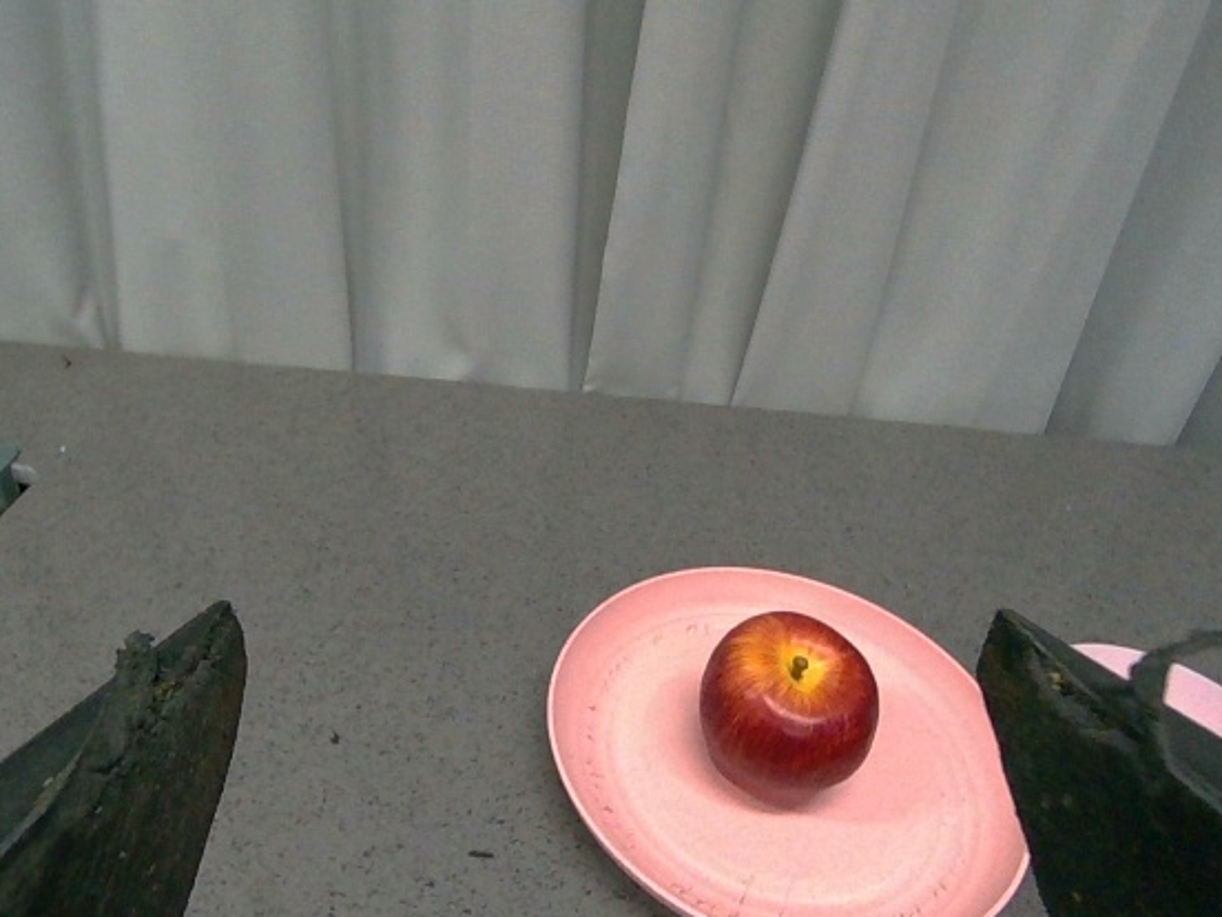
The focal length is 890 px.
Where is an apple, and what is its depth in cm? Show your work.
Position in the image: (786, 703)
Endpoints: (789, 612), (789, 802)
Size in the image = 802 − 612 = 190 px
Actual size ≈ 8.5 cm
Distance = focal length × actual size ÷ size in the image = 890 × 8.5 ÷ 190 = 39.8 cm
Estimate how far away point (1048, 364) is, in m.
0.728
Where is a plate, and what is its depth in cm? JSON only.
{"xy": [902, 860], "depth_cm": 39.3}
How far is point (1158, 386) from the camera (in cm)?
73.2
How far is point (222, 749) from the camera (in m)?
0.093
